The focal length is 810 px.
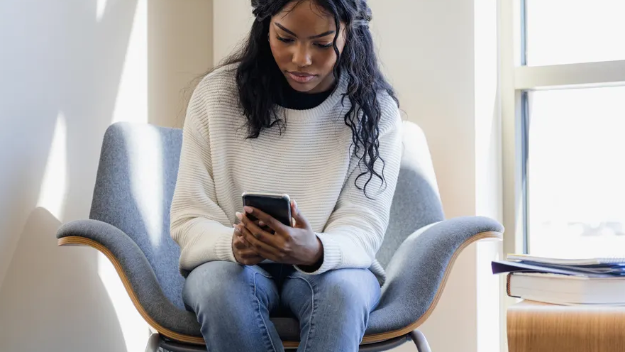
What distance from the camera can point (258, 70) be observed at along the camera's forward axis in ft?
5.56

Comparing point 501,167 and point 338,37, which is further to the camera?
point 501,167

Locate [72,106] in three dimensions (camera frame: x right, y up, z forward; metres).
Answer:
(-0.61, 0.18, 2.06)

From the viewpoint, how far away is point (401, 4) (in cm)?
222

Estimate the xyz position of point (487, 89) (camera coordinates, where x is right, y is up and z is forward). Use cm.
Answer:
(47, 23, 217)

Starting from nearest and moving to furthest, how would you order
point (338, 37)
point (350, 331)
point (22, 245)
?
point (350, 331) → point (338, 37) → point (22, 245)

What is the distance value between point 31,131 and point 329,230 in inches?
32.0

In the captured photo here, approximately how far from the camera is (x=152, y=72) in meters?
2.32

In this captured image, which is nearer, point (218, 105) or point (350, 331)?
point (350, 331)

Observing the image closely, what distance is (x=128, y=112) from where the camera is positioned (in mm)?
2237

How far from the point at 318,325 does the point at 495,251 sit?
98 centimetres

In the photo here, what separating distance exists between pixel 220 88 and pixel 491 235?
2.09ft

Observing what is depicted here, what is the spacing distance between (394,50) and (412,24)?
0.29 feet

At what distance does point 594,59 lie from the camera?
7.05ft

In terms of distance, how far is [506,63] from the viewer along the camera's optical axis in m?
2.23

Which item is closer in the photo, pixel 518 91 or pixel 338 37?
pixel 338 37

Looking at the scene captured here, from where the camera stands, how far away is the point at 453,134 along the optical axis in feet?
7.01

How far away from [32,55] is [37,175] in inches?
11.4

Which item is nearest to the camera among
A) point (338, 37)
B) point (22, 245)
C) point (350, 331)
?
point (350, 331)

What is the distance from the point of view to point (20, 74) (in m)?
1.91

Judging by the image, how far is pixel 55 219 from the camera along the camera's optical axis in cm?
202

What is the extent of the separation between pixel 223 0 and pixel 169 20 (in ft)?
0.71

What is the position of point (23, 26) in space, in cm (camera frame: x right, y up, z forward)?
(-69, 35, 192)
